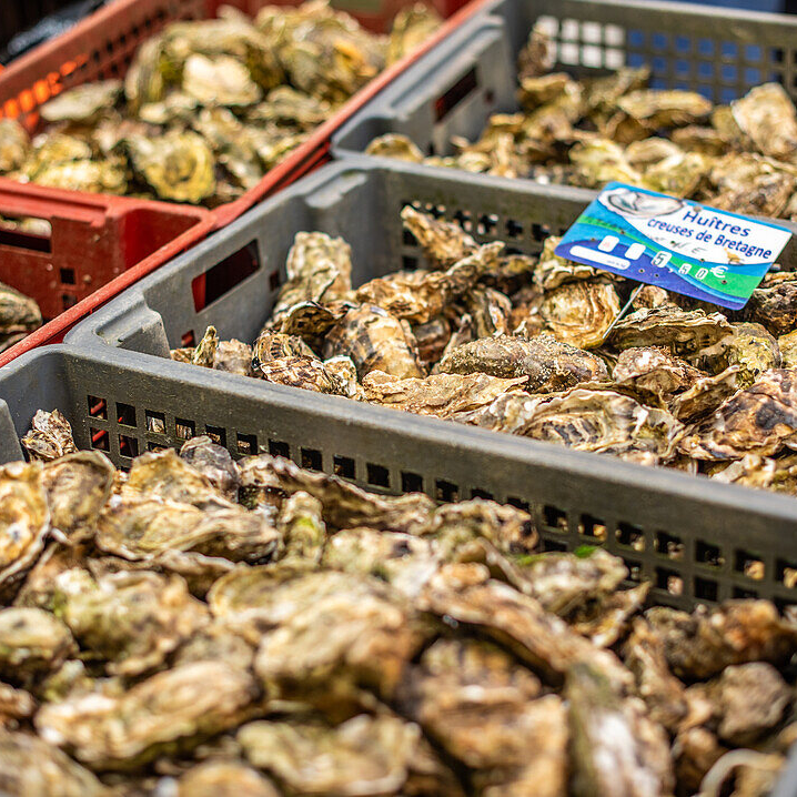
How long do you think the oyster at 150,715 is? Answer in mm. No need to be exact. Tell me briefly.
Somewhere around 105 mm.
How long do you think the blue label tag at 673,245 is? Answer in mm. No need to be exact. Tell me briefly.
Somewhere around 136 mm.
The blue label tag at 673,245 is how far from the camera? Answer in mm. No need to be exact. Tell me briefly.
Looks like 1190 mm.
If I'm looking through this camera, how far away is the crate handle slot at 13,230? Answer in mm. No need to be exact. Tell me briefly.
1329 mm.
